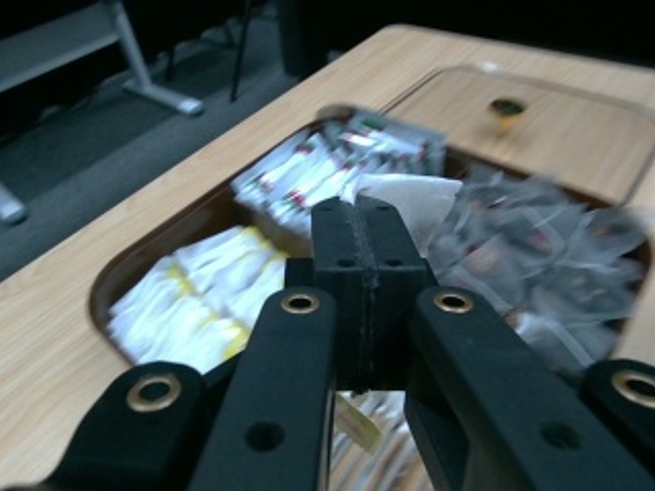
Q1. Let me know the depth of the spot at (330, 248).
A1. ~10 centimetres.

Q2. I want to know how far the spot at (608, 142) is from the camera.
A2. ~42 centimetres.

Q3. I want to know how far the spot at (615, 291) is from the camera.
A3. ~23 centimetres.

Q4. How far back from the lens is the spot at (332, 191)?
A4. ~31 centimetres.

Q5. farther from camera: the spot at (146, 172) or the spot at (220, 103)?
A5. The spot at (220, 103).

Q6. depth of the spot at (74, 154)
A6. ~174 centimetres.

Q7. distance the spot at (608, 142) and the spot at (220, 103)
A7. ~175 centimetres.

Q8. Length of the straight line joining the spot at (332, 191) and the spot at (74, 154)?
A8. ~179 centimetres.

